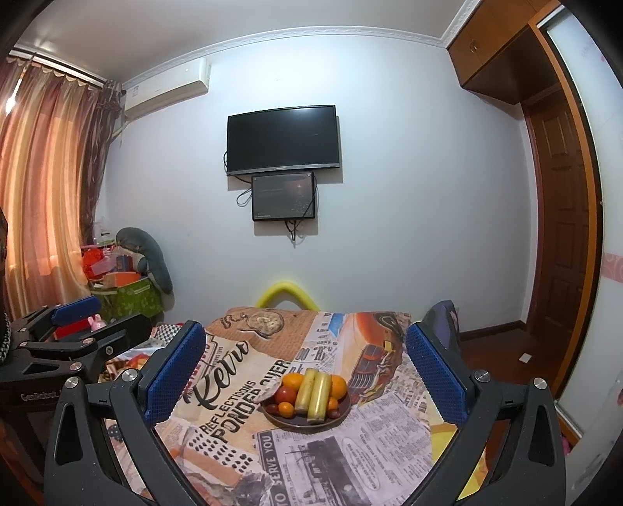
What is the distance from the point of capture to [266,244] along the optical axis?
155.7cm

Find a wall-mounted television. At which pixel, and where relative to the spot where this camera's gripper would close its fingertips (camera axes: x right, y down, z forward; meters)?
(282,140), offset (-0.135, -0.764, 1.239)

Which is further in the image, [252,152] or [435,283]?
[435,283]

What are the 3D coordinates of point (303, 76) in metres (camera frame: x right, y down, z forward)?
(-0.006, -1.286, 1.348)

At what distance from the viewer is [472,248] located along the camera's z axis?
1442 millimetres

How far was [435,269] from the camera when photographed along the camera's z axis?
1.489 m

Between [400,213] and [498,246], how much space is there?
90.5 centimetres

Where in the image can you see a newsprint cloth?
[218, 393]

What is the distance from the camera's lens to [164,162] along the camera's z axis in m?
1.524

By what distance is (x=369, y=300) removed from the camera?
1.559 m

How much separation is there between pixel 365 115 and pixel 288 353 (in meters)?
1.487

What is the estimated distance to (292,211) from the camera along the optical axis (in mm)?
1432

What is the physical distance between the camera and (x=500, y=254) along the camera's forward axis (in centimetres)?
142.6

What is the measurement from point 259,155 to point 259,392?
1324 mm

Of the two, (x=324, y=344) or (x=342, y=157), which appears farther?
(x=342, y=157)

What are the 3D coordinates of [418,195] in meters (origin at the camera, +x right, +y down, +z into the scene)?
(0.754, -0.408, 1.425)

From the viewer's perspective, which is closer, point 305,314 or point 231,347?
point 231,347

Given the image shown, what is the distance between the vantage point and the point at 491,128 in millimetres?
1271

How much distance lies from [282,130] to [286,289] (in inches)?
40.11
